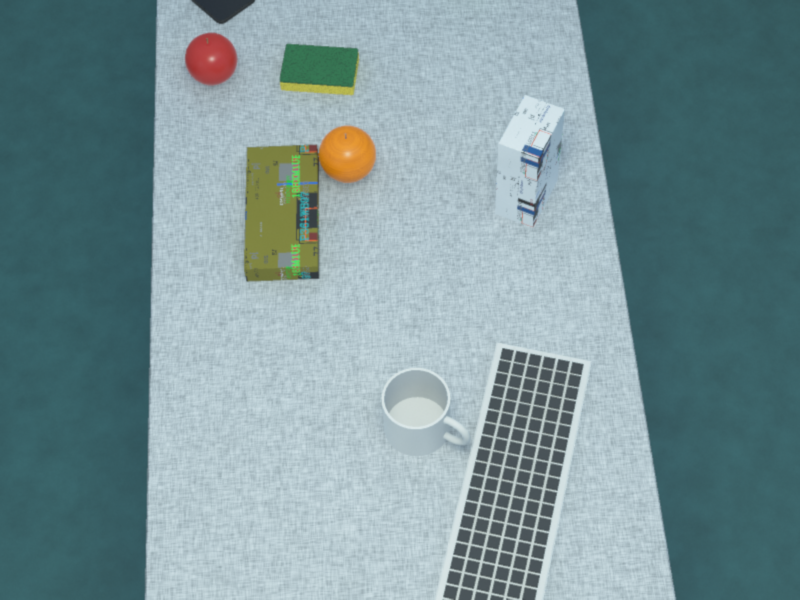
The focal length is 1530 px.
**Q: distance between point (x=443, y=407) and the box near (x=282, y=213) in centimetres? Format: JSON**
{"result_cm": 37}

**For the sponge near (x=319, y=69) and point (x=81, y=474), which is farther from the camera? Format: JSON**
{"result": "point (x=81, y=474)"}

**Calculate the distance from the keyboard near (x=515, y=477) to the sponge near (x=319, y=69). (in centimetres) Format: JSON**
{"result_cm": 72}

